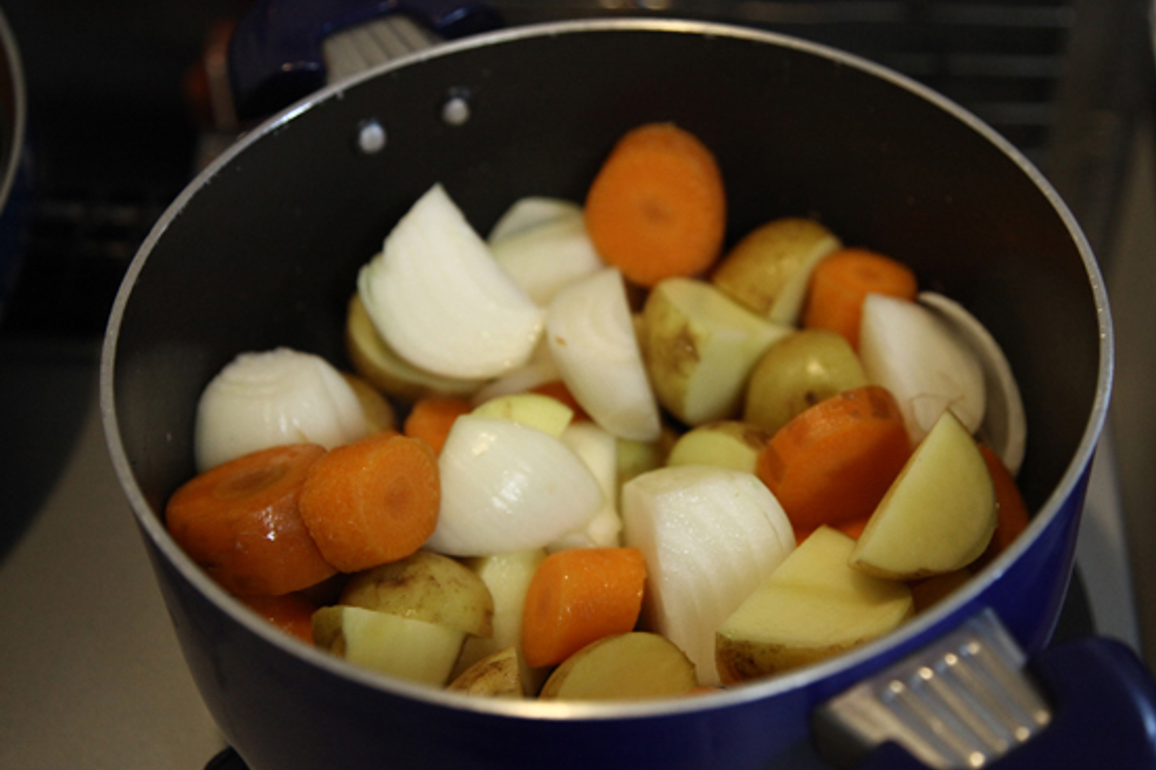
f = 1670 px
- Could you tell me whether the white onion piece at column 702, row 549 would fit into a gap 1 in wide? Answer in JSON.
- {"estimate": false}
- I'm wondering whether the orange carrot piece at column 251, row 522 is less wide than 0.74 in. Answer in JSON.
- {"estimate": false}
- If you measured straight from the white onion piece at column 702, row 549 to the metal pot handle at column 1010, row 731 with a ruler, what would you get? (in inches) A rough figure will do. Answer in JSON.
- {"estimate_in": 4}
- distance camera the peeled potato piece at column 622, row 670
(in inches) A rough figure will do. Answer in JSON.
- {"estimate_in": 16}
